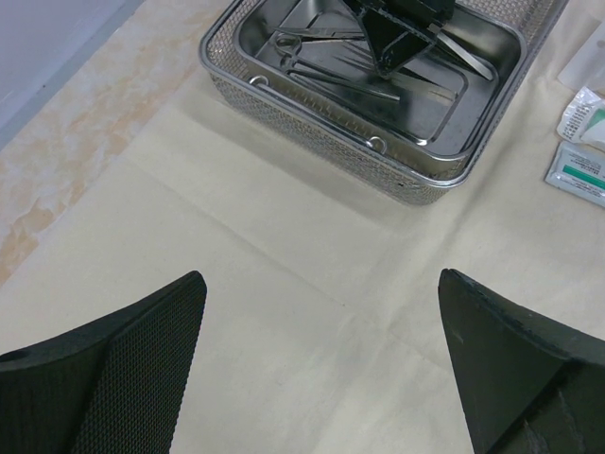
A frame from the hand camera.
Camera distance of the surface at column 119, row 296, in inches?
14.1 in or so.
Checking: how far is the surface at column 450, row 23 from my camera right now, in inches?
Approximately 15.6 in.
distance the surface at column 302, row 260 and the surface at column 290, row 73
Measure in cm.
I'd say 19.0 cm.
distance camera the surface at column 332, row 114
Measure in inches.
The surface at column 332, row 114 sits about 13.8 in away.
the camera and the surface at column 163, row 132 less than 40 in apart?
Yes
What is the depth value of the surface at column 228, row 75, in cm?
33.7 cm from the camera.
